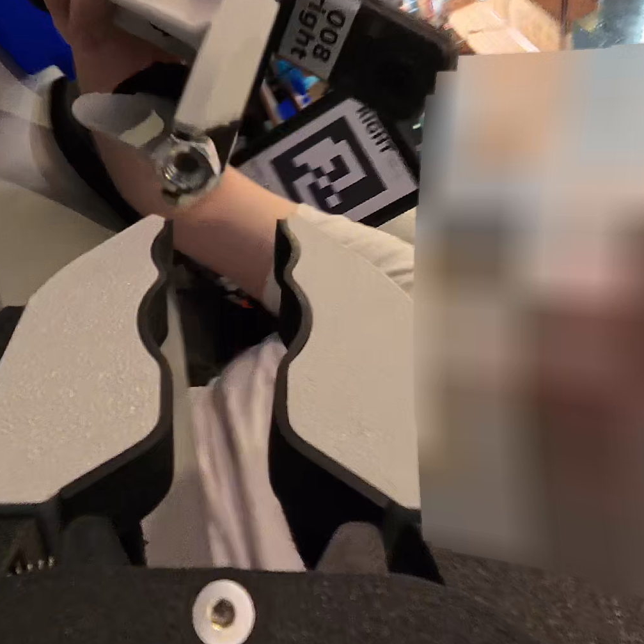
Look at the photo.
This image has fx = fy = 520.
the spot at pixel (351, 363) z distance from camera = 9 cm
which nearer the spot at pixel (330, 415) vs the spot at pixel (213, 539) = The spot at pixel (330, 415)
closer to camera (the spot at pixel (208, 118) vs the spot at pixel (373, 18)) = The spot at pixel (208, 118)
